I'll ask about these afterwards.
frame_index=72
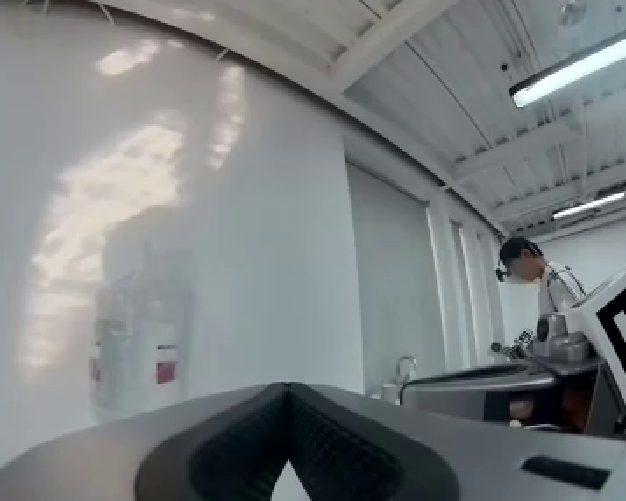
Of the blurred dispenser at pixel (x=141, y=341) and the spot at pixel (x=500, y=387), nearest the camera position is the spot at pixel (x=500, y=387).
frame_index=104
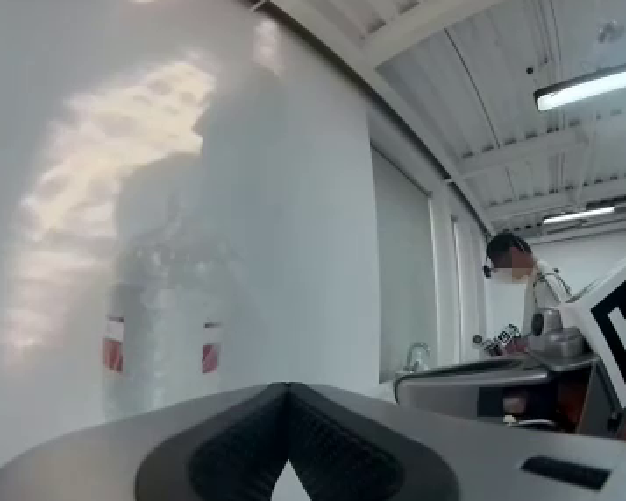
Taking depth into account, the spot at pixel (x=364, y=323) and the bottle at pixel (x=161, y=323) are 1.03 metres apart.
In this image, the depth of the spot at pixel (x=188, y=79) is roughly 0.79 metres.
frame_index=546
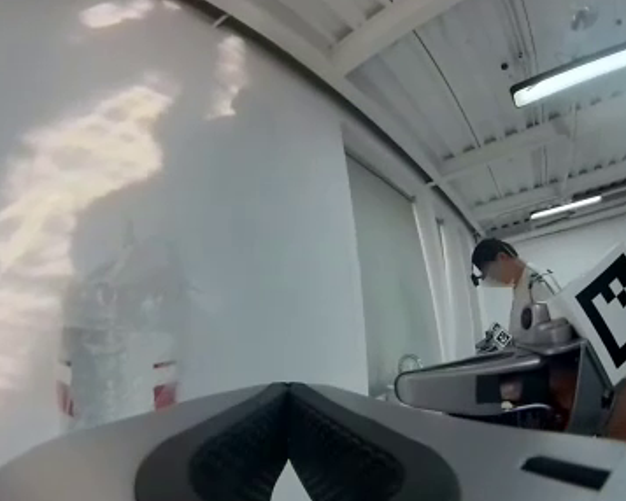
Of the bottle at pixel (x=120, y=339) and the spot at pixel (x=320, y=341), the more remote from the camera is the spot at pixel (x=320, y=341).
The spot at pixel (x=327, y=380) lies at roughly 1.06 metres from the camera.
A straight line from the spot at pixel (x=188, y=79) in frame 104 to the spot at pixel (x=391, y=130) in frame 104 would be 1.67 metres long.
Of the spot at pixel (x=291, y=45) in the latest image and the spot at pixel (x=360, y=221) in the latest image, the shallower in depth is the spot at pixel (x=291, y=45) in the latest image.
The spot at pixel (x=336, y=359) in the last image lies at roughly 1.13 metres from the camera.
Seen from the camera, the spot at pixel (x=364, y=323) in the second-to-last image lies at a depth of 1.28 metres.
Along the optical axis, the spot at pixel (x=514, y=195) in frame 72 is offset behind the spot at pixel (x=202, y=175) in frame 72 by 2.47 metres.
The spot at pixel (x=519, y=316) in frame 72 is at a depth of 3.94 metres.
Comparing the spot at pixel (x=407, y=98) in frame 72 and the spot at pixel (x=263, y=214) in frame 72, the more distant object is the spot at pixel (x=407, y=98) in frame 72.
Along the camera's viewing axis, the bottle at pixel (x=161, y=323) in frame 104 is 0.41 metres out.
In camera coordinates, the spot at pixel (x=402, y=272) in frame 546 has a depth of 2.24 metres.
